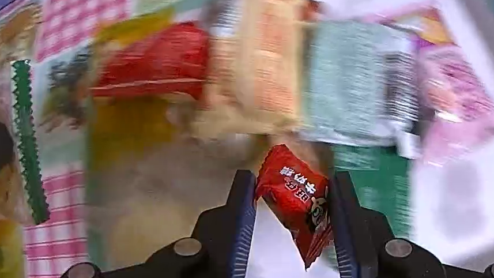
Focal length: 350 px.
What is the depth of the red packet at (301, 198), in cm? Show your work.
Actual size ≈ 2.2 cm
Edges: (276, 216), (327, 181)
Apparent size = √((327 - 276)² + (216 - 181)²) = 62 px
Distance = focal length × actual size / apparent size = 350 × 2.2 / 62 = 12.4 cm
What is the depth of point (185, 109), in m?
0.20
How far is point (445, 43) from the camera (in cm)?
19.1
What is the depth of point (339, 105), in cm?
17.5
